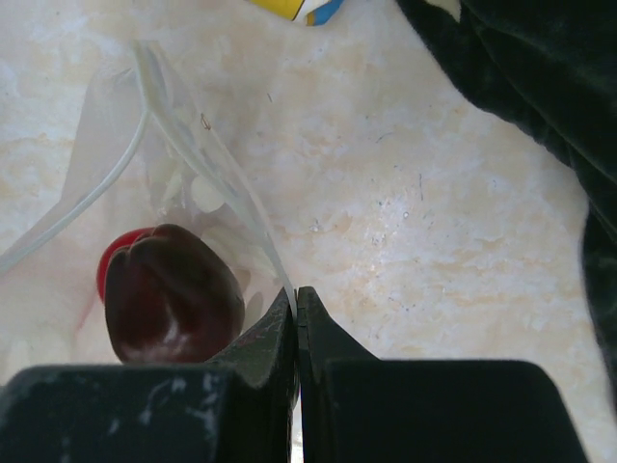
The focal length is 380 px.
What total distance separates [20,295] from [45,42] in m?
0.225

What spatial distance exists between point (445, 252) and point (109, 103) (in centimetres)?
32.3

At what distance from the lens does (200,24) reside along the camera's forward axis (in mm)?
301

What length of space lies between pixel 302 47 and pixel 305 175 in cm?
10.3

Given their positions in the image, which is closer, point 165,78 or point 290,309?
point 290,309

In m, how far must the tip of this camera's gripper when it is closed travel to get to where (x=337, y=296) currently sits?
0.220

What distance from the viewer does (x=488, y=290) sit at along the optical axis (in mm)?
363

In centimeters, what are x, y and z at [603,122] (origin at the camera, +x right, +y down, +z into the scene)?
(18.1, -6.9, 22.9)

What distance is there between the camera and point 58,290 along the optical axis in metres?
0.349

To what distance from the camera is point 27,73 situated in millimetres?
310

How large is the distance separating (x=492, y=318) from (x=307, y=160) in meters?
0.238

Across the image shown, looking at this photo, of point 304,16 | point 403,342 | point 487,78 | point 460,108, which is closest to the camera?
point 304,16

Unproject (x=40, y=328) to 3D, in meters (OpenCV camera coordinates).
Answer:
(-0.256, 0.090, 0.358)

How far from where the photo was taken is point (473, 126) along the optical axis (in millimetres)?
322

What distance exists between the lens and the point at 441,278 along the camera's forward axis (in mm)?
359

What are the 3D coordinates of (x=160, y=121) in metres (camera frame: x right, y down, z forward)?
(-0.122, -0.093, 0.310)

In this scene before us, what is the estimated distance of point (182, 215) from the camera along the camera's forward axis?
323 millimetres

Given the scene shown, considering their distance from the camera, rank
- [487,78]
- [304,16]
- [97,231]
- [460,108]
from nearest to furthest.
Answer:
[304,16] → [487,78] → [460,108] → [97,231]

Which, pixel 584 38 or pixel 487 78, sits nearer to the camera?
pixel 584 38

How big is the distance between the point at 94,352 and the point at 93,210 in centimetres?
13.9

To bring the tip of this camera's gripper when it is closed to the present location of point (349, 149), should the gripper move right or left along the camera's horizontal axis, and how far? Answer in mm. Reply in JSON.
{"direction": "right", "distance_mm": 39}

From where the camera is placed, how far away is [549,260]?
0.355m

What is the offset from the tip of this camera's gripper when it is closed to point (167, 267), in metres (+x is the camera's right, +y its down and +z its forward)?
(-0.066, -0.004, 0.037)

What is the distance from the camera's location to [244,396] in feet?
0.114

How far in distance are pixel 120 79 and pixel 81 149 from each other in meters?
0.070

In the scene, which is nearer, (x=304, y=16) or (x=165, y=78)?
(x=304, y=16)

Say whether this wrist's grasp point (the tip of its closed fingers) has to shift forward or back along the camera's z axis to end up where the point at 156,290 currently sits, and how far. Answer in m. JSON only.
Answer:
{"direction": "forward", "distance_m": 0.032}
